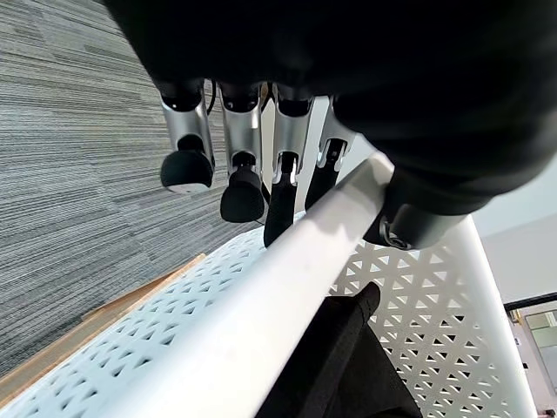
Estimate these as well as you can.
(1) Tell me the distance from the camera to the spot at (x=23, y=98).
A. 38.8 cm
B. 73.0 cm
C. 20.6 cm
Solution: B
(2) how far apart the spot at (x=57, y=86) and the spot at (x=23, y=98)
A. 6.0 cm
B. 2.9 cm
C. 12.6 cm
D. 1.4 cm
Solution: C
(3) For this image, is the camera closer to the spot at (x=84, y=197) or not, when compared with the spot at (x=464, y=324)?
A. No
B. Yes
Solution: A
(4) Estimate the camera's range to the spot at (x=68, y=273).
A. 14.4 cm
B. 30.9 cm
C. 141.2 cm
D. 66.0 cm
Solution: D
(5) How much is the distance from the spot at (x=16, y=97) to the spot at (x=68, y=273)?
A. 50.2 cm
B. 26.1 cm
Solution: A
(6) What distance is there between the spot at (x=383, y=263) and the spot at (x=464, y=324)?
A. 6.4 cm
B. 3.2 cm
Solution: A
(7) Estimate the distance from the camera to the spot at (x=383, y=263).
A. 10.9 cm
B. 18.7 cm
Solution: B
